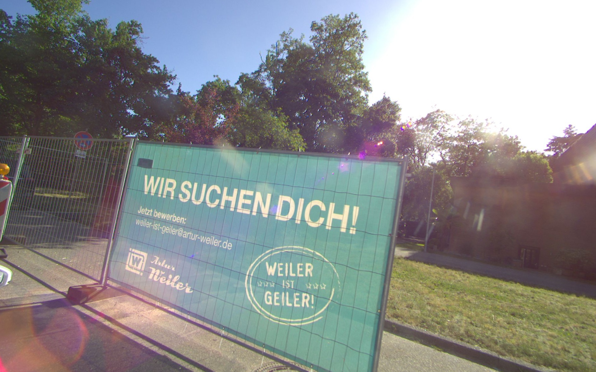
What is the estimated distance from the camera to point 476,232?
19.7m

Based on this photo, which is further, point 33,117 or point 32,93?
point 33,117

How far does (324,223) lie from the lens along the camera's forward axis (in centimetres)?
271

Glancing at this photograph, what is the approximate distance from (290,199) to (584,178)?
2422 centimetres

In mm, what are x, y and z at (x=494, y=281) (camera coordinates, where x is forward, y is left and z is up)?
(9995, -6374, -2750)

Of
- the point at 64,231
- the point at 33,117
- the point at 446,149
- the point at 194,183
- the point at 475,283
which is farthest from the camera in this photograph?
the point at 446,149

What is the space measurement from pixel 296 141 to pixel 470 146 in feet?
131

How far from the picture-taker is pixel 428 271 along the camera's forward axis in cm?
1013

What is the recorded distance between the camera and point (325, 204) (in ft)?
9.01

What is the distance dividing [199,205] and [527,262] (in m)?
21.5

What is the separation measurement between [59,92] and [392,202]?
18.1 meters

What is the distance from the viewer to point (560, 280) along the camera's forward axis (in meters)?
13.1

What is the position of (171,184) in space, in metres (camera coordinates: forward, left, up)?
(3.63, 1.52, 0.11)

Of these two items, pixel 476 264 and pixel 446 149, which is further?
pixel 446 149

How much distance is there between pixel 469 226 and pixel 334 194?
2048 centimetres

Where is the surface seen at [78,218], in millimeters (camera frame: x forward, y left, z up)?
(9877, 7137, -760)

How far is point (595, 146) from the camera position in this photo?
17855 millimetres

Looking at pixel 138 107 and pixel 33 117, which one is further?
pixel 33 117

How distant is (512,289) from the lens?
8.83 meters

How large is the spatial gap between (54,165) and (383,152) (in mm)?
23846

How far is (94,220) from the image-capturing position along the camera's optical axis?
388 inches

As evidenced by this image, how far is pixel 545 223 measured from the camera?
59.4ft

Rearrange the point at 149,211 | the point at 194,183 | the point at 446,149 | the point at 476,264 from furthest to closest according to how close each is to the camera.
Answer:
the point at 446,149, the point at 476,264, the point at 149,211, the point at 194,183
